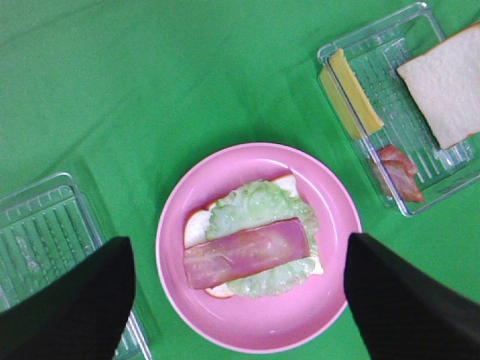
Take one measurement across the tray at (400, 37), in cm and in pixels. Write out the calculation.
Real size ≈ 21.3 cm
Edges: (372, 23), (441, 199)
Size in the image = √((441 − 372)² + (199 − 23)²) = 189 px
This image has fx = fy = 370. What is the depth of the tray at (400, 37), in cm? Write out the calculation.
Depth = focal length × real size / size in the image = 370 × 21.3 / 189 = 41.7 cm
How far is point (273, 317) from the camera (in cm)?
38.9
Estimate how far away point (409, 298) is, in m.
0.08
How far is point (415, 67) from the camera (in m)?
0.41
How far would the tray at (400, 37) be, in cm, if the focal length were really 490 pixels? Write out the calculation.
Depth = focal length × real size / size in the image = 490 × 21.3 / 189 = 55.2 cm
